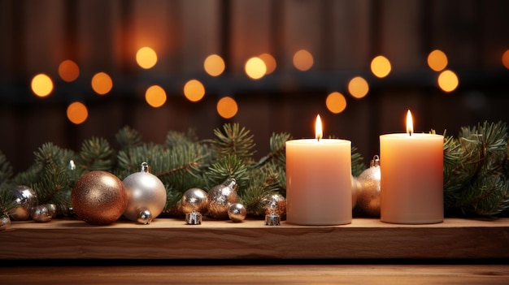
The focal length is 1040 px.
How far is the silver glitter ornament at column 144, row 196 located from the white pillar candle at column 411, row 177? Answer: 30.8 cm.
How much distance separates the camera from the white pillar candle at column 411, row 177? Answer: 118.9 cm.
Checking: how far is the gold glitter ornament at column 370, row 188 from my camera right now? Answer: 123.9 cm.
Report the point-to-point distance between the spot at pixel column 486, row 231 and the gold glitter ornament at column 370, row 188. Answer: 14.9 cm.
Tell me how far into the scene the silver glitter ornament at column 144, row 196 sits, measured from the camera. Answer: 119.9 cm.
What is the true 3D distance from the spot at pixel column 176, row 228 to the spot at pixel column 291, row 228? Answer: 13.0 cm.
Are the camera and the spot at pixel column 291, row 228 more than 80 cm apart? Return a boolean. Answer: True
